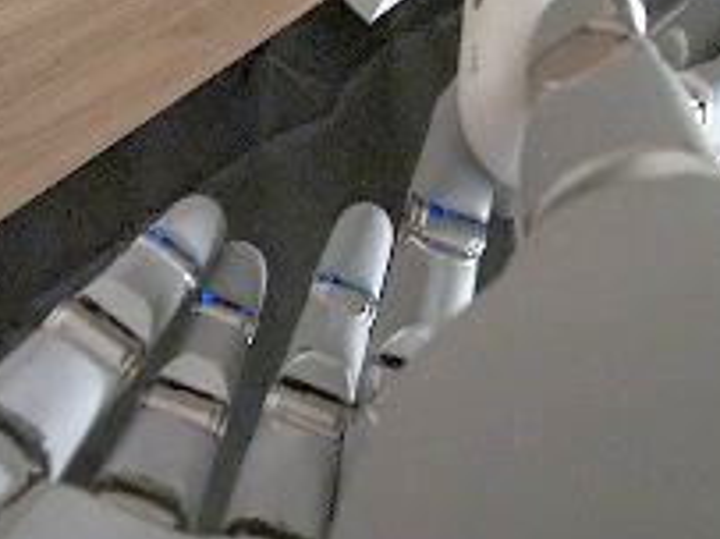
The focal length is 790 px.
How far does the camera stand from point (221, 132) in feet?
2.253

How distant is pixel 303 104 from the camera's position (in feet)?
2.487

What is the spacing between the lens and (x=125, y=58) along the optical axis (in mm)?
530

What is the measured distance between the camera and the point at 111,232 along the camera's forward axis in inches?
23.03

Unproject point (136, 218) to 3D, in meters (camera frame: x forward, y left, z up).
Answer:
(0.603, 0.172, 0.034)

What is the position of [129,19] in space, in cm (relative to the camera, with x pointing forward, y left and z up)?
(50.0, 14.3, 14.0)

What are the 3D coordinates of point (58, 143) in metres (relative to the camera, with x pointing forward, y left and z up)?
(0.524, 0.200, 0.075)

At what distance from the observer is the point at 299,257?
26.45 inches

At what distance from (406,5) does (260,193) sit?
346mm

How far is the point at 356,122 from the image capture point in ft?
2.582

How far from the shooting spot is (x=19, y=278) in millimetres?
530

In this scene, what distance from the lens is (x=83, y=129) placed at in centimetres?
54.4

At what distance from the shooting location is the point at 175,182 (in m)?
0.637
